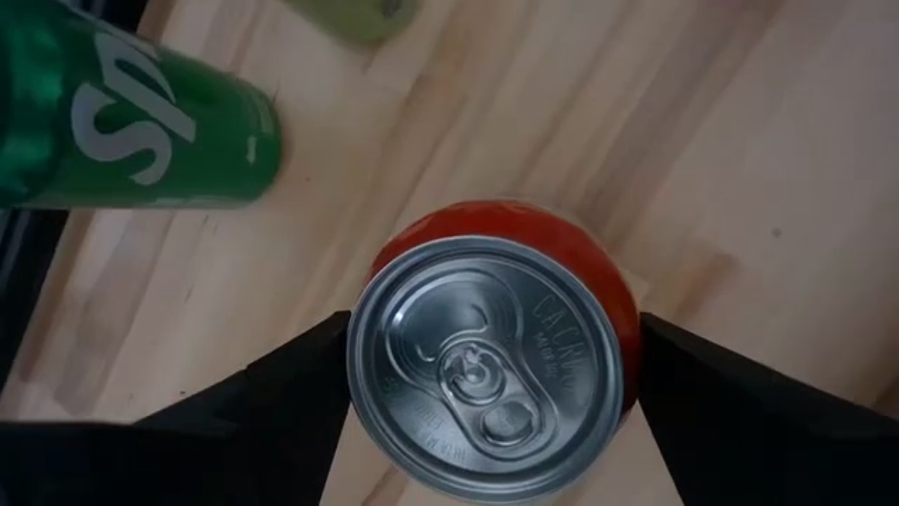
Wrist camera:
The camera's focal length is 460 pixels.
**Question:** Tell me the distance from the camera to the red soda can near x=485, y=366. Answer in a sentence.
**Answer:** The distance between the lens and the red soda can near x=485, y=366 is 3.4 inches.

